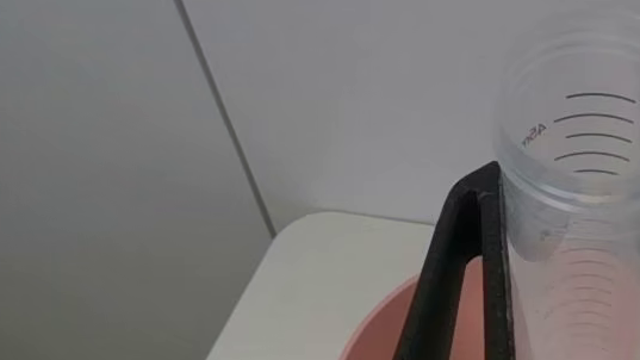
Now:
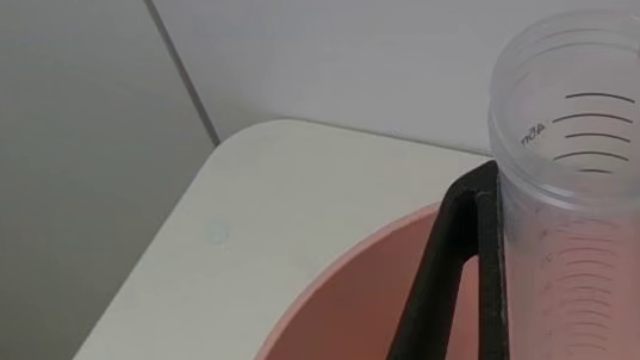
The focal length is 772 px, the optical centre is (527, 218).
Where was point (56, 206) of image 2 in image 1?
[136, 289]
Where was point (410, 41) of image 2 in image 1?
[420, 156]
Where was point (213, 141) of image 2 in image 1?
[270, 232]
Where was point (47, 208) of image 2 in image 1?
[128, 290]
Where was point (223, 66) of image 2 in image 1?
[285, 177]
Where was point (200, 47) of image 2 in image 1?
[269, 165]
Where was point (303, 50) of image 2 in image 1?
[344, 165]
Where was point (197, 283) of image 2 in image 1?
[274, 333]
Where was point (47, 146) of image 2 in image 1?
[138, 241]
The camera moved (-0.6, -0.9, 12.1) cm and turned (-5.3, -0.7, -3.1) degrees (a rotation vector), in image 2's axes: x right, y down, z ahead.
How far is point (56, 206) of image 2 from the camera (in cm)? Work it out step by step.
Match in image 1: (136, 289)
Lens distortion: small
Without the rotation = (136, 289) rotated by (5.3, 0.7, 3.1) degrees = (148, 196)
Shift in x = 148 - 56 = 92 px
Pixels from centre = 148 - 527 = -379 px
Depth = (focal length * move right - pixels from centre * move ahead) / shift = (772 * (-0.6) - (-379) * 12.1) / 92 = (-463.2 - (-4585.9)) / 92 = 4122.7 / 92 = 44.8 cm
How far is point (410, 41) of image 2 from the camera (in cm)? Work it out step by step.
Match in image 1: (420, 156)
Lens distortion: small
Without the rotation = (420, 156) rotated by (5.3, 0.7, 3.1) degrees = (434, 78)
Shift in y = 78 - 41 = 37 px
Pixels from centre = 78 - 218 = -140 px
Depth = (focal length * move down - pixels from centre * move ahead) / shift = (772 * (-0.9) - (-140) * 12.1) / 37 = (-694.8 - (-1694)) / 37 = 999.2 / 37 = 27.0 cm
